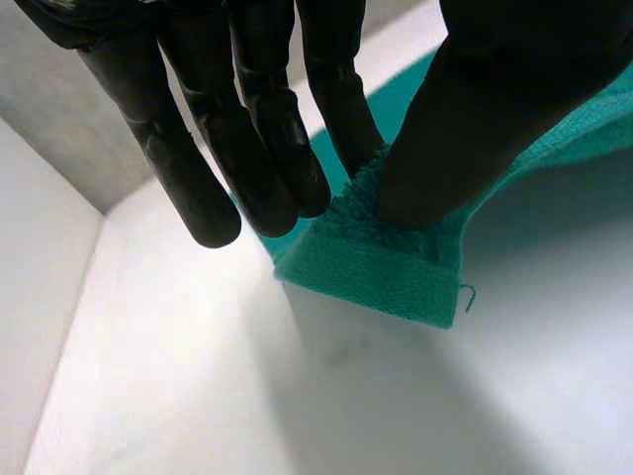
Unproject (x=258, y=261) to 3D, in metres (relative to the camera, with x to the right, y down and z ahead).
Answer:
(-0.051, 0.018, 0.339)

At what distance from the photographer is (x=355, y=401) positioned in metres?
0.207

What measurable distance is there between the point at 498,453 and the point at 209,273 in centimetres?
27.8

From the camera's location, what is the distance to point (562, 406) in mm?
164

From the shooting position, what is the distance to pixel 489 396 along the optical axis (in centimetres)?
17.9

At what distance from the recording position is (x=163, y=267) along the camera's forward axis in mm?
425

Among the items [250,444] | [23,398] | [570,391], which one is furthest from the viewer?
[23,398]

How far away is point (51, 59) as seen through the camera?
572mm

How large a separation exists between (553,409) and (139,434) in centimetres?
24.9

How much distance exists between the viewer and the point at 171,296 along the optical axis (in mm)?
372

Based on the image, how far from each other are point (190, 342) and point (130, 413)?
0.063 m

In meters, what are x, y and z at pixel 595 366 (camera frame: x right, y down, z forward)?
(0.122, 0.055, 0.169)

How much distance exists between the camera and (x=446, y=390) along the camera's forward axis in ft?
0.622

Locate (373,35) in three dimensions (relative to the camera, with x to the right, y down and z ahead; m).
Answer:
(0.101, -0.373, 0.700)

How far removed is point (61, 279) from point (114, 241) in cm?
10.1

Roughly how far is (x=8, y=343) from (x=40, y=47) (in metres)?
0.447

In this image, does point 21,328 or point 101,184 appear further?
point 101,184

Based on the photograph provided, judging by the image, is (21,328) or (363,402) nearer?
(363,402)

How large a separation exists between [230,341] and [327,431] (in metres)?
0.110

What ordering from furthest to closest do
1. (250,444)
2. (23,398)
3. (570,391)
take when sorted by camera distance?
1. (23,398)
2. (250,444)
3. (570,391)

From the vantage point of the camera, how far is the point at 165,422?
259 mm

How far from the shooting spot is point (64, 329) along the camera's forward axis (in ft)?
1.404

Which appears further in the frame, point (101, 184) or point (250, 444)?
point (101, 184)
